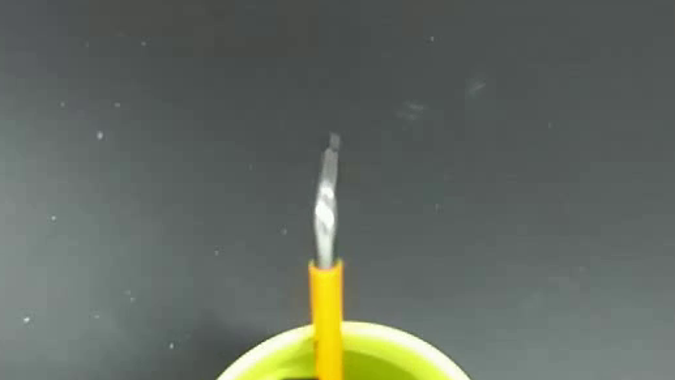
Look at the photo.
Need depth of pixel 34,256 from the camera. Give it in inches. 13
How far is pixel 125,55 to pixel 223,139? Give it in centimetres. 5
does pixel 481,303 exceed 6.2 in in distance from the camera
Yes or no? yes
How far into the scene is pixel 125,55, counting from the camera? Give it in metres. 0.36
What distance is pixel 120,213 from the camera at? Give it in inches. 14
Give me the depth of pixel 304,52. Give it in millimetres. 371
